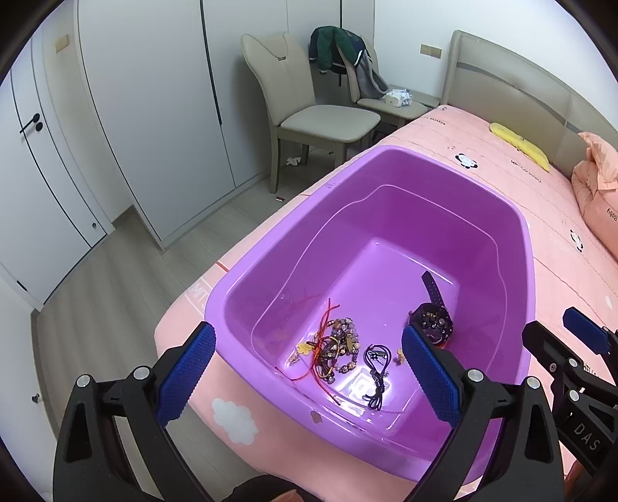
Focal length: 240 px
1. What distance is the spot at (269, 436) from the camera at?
Its depth is about 24.1 centimetres.
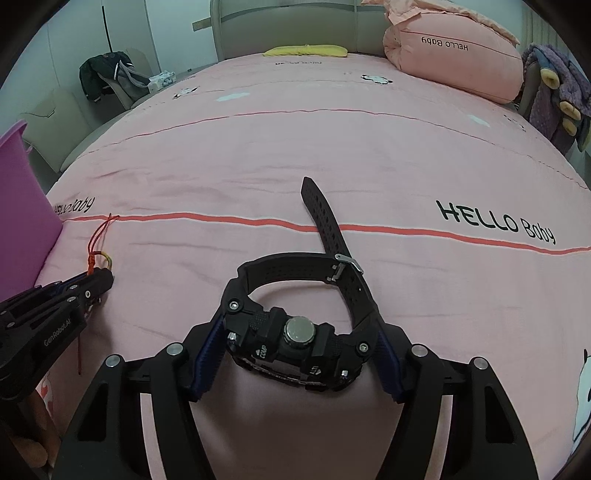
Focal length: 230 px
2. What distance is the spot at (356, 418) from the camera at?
Its depth is about 8.3 centimetres.
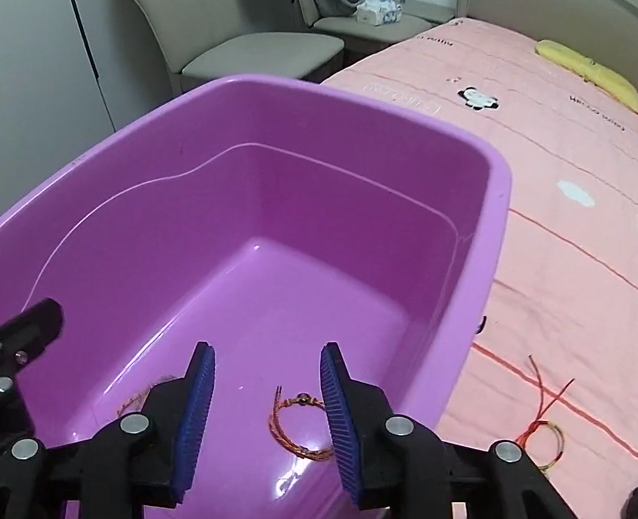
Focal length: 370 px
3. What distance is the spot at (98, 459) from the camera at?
Its depth is about 5.7 centimetres.
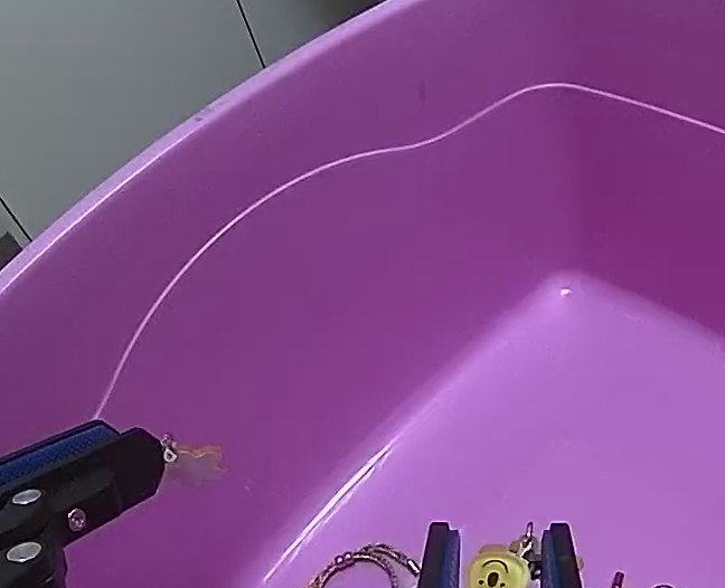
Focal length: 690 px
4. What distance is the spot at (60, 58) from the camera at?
Its depth is about 97.6 centimetres.
